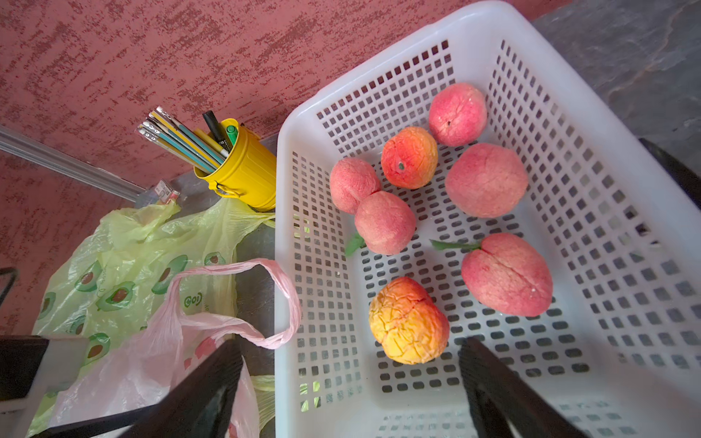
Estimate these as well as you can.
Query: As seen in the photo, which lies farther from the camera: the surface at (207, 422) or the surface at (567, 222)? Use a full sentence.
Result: Looking at the surface at (207, 422) and the surface at (567, 222), the one further back is the surface at (567, 222).
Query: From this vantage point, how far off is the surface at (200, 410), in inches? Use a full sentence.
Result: In this image, the depth of the surface at (200, 410) is roughly 2.8 inches.
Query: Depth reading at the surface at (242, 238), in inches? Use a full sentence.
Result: The surface at (242, 238) lies at roughly 15.7 inches from the camera.
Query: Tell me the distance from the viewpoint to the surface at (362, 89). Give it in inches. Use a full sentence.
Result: The z-distance from the camera to the surface at (362, 89) is 11.7 inches.
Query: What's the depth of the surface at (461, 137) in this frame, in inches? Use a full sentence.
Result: Looking through the camera, the surface at (461, 137) is about 10.6 inches away.
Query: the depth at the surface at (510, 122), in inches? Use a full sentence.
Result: The z-distance from the camera to the surface at (510, 122) is 9.5 inches.
